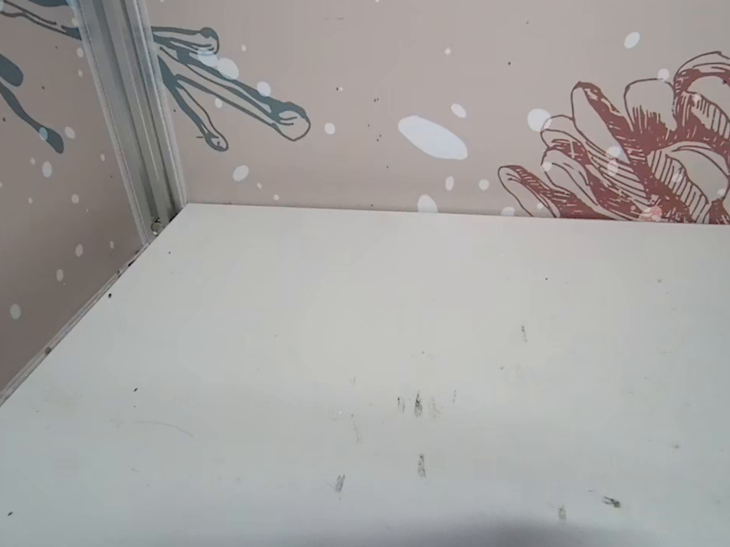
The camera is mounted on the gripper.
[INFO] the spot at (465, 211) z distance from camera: 497 mm.
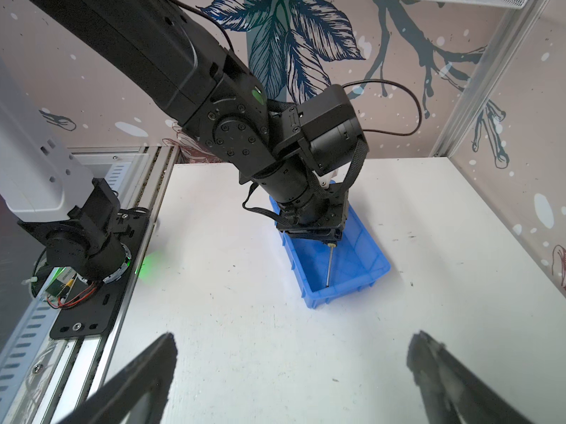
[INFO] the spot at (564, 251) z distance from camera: 410 mm.
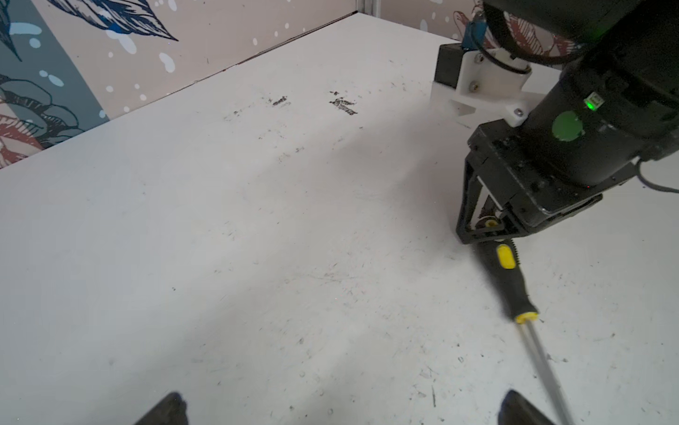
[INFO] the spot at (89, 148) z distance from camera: 394 mm.
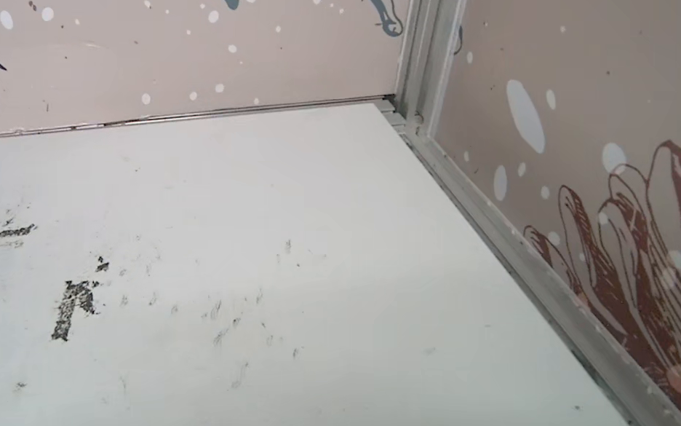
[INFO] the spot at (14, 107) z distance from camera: 439 mm.
